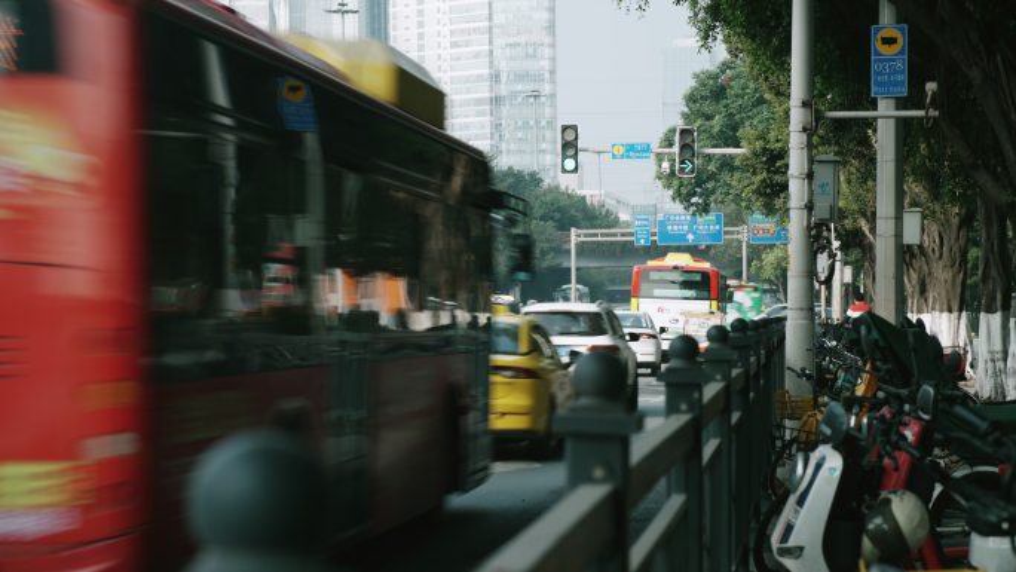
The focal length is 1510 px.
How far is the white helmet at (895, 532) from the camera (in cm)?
560.5
